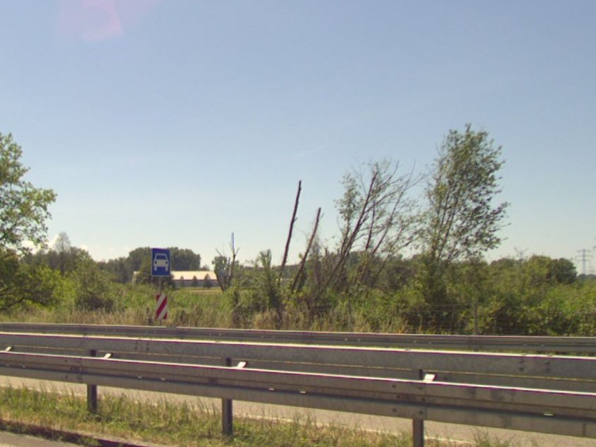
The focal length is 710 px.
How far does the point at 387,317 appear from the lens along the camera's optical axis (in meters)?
27.8

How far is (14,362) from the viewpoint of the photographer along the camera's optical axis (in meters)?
8.47

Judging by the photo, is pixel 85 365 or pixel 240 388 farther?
pixel 85 365

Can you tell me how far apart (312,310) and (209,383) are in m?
22.6

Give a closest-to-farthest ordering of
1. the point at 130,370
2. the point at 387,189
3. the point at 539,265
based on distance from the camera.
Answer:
1. the point at 130,370
2. the point at 387,189
3. the point at 539,265

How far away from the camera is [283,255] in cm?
3097

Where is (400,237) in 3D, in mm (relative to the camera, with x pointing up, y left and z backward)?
(-615, -4077, -31081)

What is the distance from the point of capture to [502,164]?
2811 centimetres

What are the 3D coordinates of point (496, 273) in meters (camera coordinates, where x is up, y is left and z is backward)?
(-1.94, -7.45, -29.63)

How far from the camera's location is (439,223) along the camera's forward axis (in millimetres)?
28660

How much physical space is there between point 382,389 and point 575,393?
1.41 meters

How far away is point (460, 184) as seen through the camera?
1142 inches

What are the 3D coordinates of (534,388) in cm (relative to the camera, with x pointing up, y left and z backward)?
(-131, -187, -621)

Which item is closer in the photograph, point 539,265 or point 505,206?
point 505,206

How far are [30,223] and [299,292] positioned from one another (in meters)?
22.3

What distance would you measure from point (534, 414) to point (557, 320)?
20863 mm

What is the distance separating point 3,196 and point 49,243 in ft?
17.3

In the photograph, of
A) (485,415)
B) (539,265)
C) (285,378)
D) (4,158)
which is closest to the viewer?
(485,415)

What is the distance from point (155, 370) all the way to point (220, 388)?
0.83m

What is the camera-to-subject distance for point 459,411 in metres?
5.76

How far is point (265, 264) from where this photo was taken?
2896cm

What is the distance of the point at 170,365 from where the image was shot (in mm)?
8057
